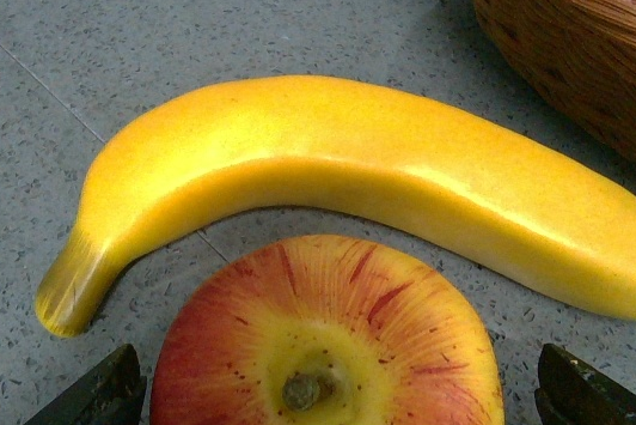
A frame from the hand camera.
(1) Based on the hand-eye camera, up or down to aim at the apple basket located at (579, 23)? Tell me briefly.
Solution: The gripper should go up.
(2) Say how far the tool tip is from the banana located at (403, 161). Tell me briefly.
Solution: 0.064 m in a straight line.
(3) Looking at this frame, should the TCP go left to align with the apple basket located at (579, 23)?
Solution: no
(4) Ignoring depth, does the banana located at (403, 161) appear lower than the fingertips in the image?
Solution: No.
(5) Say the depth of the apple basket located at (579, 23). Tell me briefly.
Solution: The apple basket located at (579, 23) sits about 0.139 m away.
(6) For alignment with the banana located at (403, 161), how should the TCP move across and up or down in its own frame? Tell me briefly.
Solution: It's 0.024 m right and 0.023 m up.
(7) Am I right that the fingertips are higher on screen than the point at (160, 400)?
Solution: Yes.
